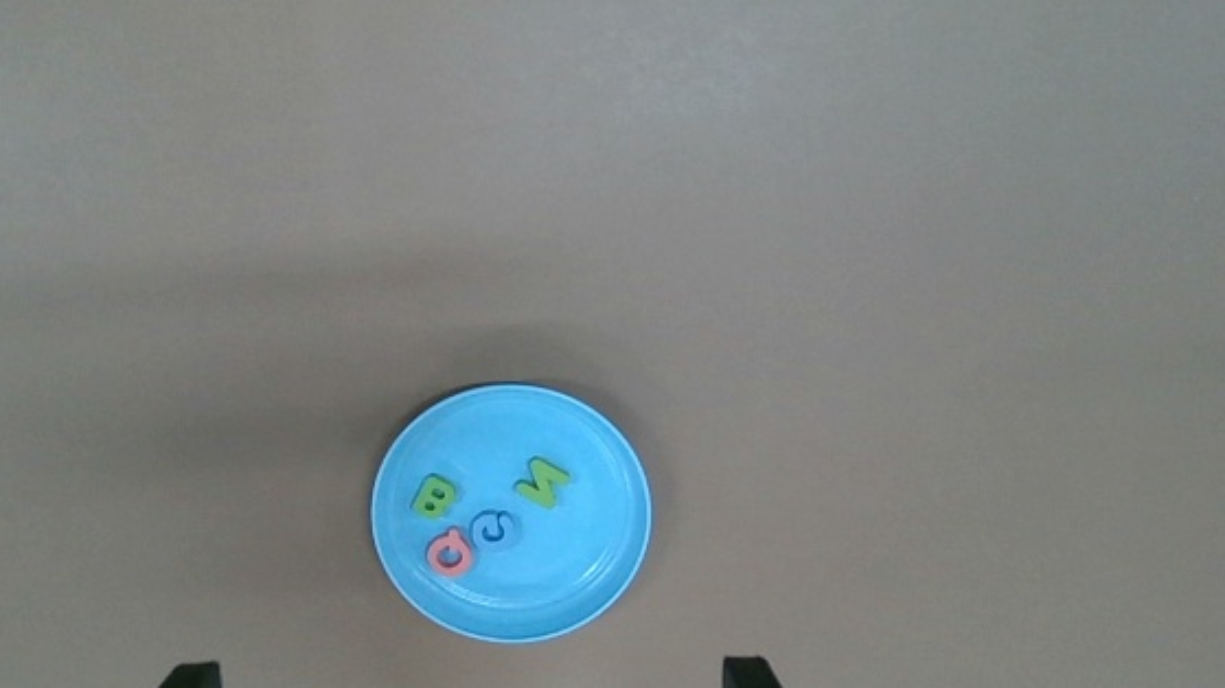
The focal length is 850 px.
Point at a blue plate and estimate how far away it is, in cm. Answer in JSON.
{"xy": [511, 494], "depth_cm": 61.7}
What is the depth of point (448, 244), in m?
0.58
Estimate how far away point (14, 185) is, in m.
0.57
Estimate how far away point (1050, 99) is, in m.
0.55
